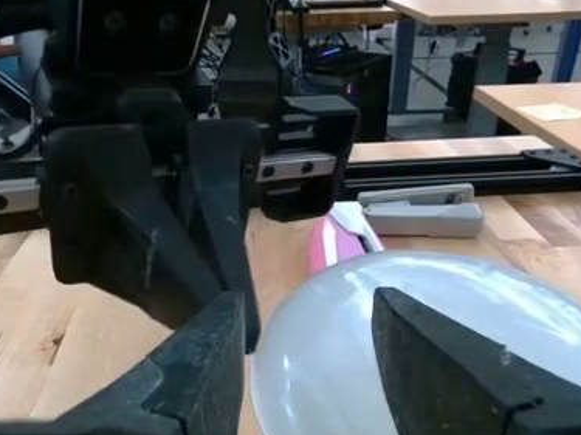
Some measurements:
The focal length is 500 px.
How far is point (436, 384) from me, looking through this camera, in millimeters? about 76 mm
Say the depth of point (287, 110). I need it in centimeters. about 20.0 cm
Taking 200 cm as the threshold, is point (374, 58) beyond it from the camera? yes
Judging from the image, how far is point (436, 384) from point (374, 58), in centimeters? about 248.6 cm
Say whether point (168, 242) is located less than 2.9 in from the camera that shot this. no
